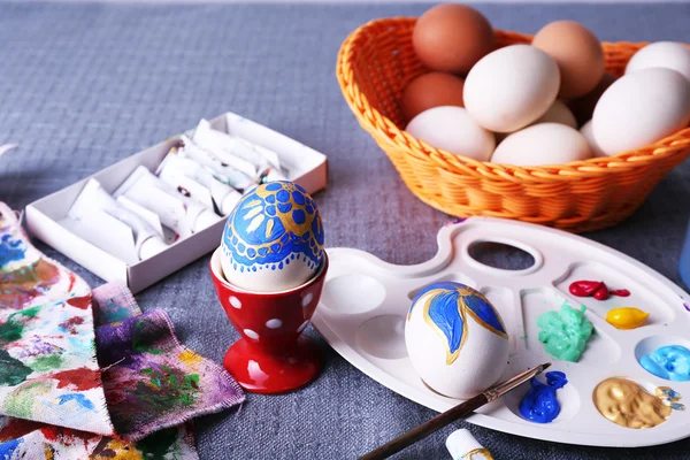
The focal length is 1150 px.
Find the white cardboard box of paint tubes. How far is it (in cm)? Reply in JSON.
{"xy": [181, 246], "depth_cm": 58.6}
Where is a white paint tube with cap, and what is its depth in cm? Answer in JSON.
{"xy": [167, 202], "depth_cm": 61.9}
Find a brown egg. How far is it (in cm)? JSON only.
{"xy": [452, 38], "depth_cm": 66.8}
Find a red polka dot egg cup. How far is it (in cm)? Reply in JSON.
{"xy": [270, 332], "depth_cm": 50.5}
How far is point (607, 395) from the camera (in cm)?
50.8
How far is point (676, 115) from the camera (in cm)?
59.2
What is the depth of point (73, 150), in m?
0.696
